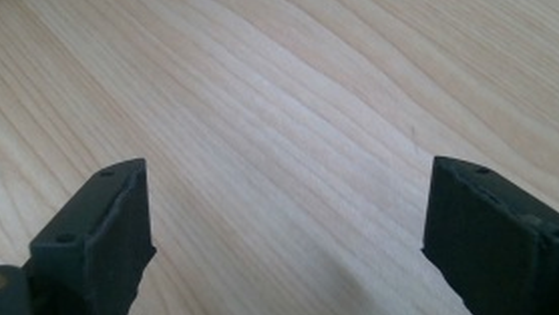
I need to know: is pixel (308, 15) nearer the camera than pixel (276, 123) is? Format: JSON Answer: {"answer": false}
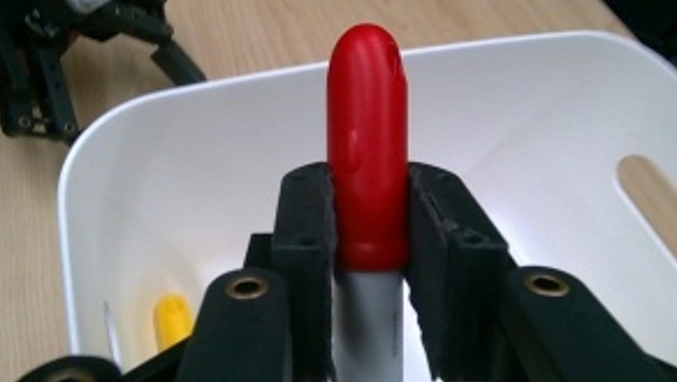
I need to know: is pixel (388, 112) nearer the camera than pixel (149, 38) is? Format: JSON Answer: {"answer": true}
